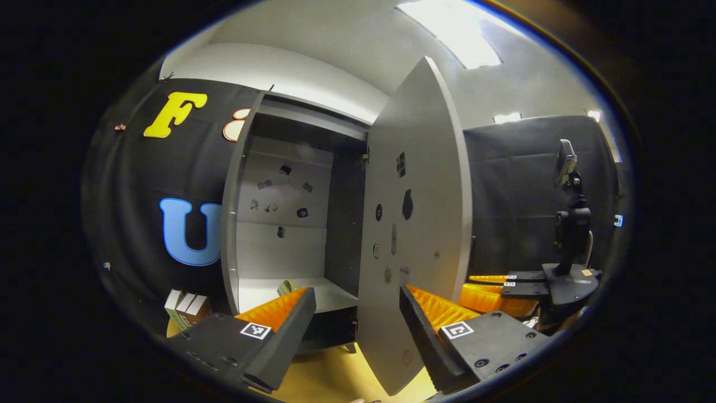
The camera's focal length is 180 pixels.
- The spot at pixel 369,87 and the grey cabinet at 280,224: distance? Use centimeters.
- That's roughly 182.8 centimeters.
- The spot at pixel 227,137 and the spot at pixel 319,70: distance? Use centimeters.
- That's roughly 113.8 centimeters.
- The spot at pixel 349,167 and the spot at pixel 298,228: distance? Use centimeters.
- That's roughly 33.5 centimeters.
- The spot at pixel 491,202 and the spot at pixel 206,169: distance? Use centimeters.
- That's roughly 164.7 centimeters.
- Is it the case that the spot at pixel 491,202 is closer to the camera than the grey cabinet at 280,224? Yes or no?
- no
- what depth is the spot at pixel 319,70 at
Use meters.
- Looks like 1.142 meters.
